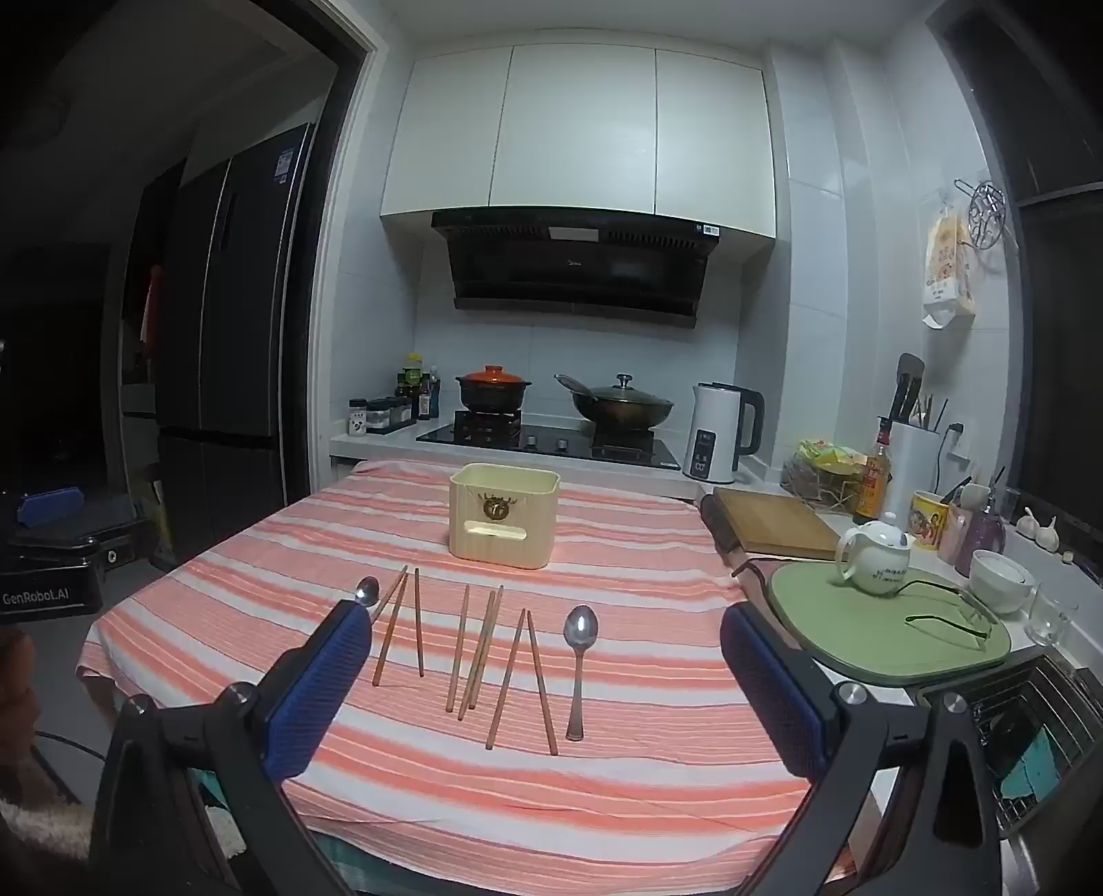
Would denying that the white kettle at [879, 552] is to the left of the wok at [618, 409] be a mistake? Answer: No.
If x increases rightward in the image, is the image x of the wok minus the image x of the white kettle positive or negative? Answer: Negative.
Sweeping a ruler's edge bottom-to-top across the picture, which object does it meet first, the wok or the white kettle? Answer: The white kettle.
